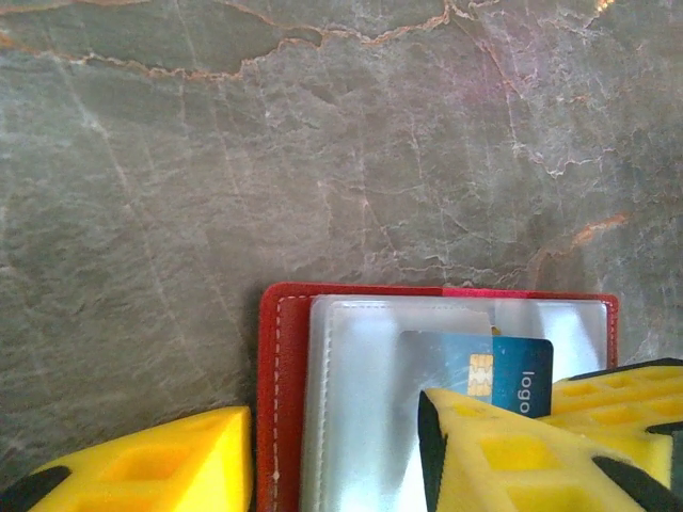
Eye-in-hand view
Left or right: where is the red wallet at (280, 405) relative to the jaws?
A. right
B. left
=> B. left
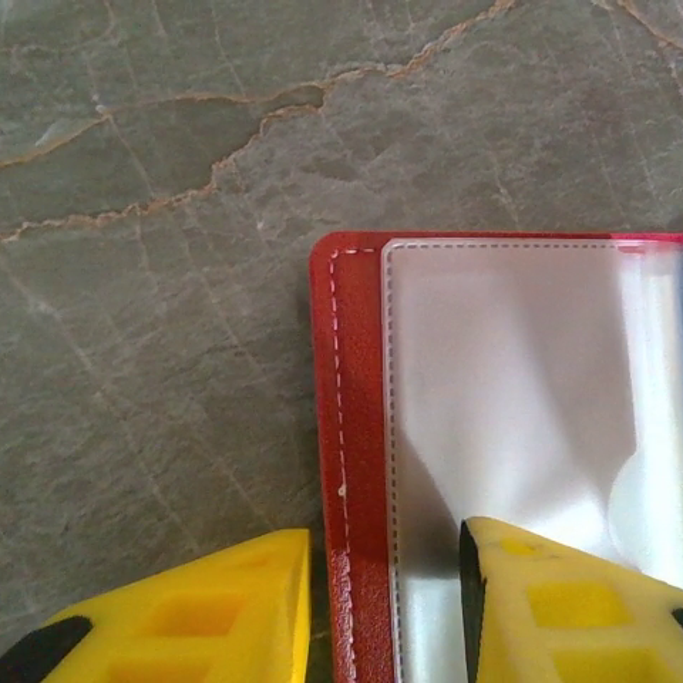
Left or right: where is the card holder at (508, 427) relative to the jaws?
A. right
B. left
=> A. right
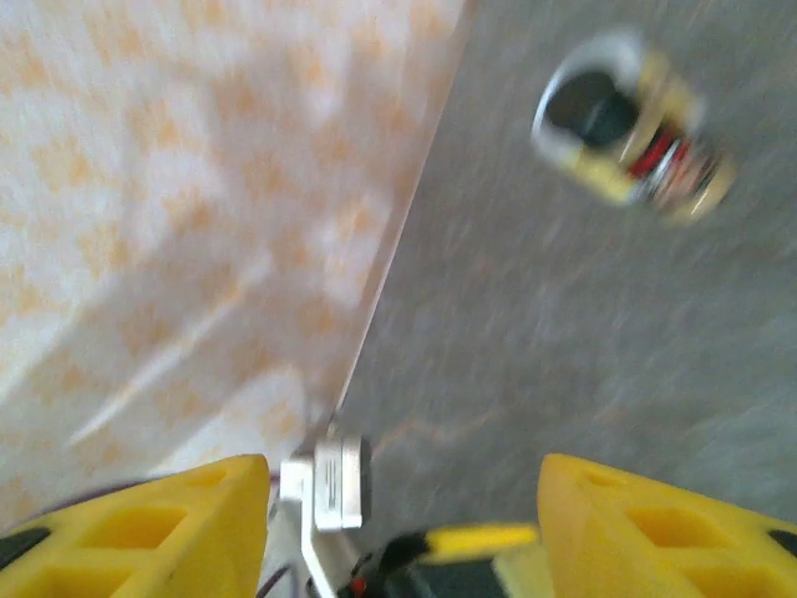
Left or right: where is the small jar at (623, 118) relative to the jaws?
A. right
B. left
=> A. right
